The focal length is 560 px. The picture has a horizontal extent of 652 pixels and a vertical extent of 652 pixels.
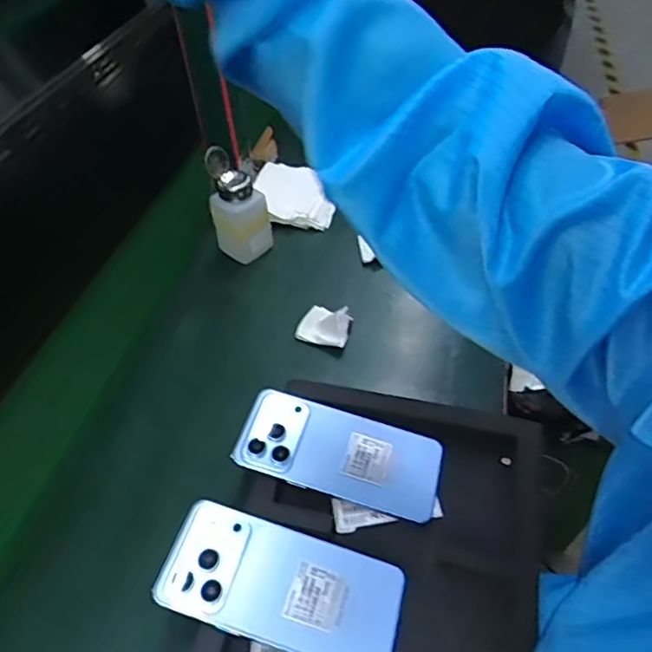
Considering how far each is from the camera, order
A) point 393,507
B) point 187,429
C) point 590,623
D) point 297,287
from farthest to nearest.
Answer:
point 297,287
point 187,429
point 393,507
point 590,623

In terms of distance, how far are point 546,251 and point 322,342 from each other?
347 mm

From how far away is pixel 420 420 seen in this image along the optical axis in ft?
1.571

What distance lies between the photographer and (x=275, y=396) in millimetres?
486

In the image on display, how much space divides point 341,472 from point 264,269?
0.321m

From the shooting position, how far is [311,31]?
0.254 meters

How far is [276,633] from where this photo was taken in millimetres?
368

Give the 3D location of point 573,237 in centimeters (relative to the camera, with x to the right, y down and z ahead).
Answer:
(10.7, -3.8, 24.1)

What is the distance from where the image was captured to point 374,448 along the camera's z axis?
462 mm

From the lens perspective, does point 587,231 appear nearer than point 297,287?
Yes

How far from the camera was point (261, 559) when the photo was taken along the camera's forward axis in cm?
39.7

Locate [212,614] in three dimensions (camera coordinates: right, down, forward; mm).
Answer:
(-75, 191, 370)

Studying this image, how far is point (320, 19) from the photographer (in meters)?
0.254

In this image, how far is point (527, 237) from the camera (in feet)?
0.810

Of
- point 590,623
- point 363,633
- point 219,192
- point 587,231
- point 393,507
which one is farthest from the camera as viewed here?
point 219,192

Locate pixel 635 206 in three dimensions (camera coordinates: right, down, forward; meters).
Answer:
(0.128, -0.049, 0.231)

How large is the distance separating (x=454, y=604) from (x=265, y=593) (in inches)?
5.08

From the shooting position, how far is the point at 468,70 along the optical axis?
26.0 centimetres

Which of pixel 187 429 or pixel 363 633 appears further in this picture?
pixel 187 429

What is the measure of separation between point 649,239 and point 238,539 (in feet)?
1.060

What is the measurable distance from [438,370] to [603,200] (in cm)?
31.0

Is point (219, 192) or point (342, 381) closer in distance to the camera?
point (342, 381)

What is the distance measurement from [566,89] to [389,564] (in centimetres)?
32.4
